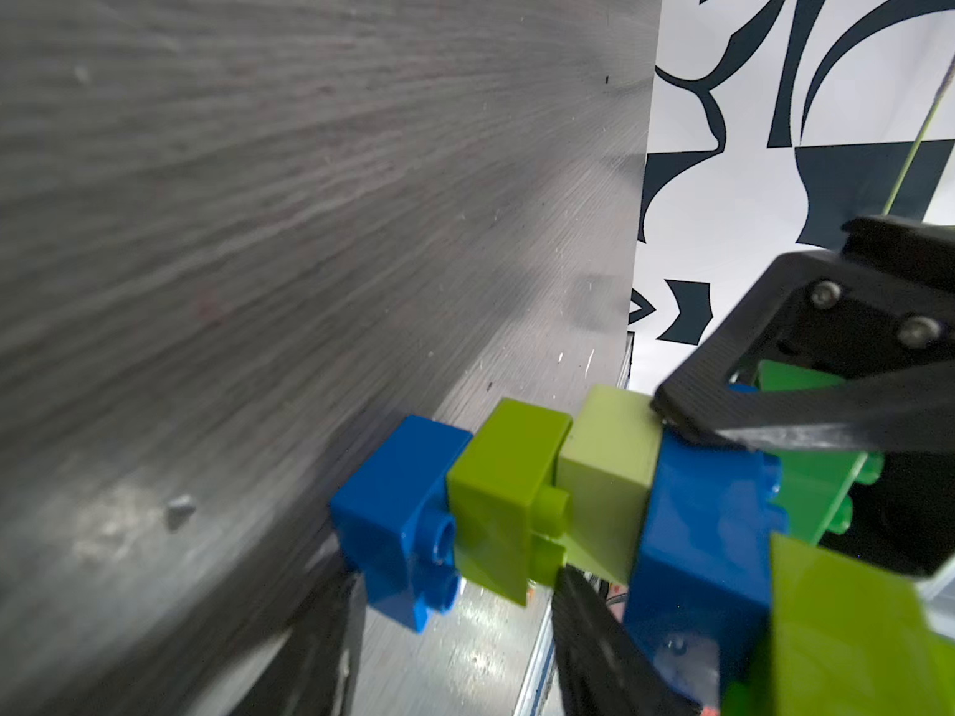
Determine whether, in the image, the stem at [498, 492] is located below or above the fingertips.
Above
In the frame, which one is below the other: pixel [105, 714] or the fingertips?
Pixel [105, 714]
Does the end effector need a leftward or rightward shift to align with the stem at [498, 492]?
Right
